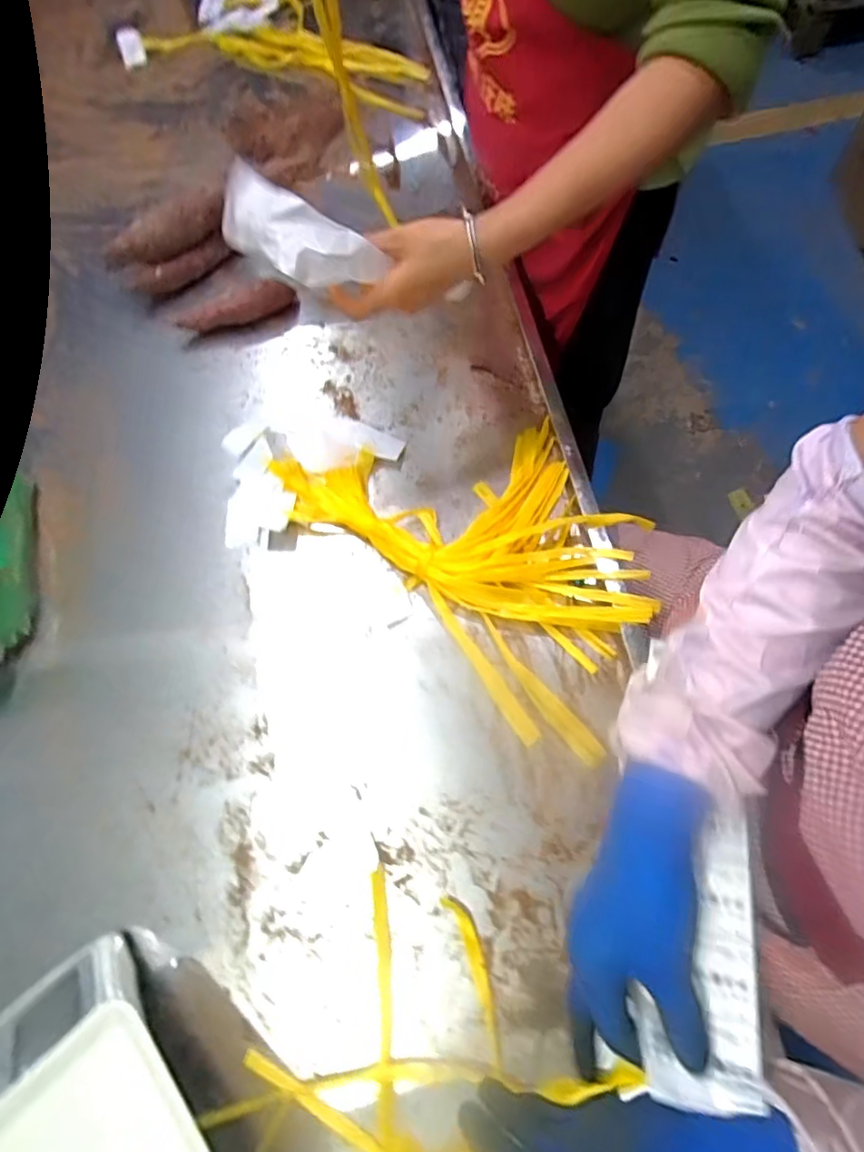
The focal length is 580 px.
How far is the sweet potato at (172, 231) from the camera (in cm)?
75.6
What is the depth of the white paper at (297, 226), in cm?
49.3
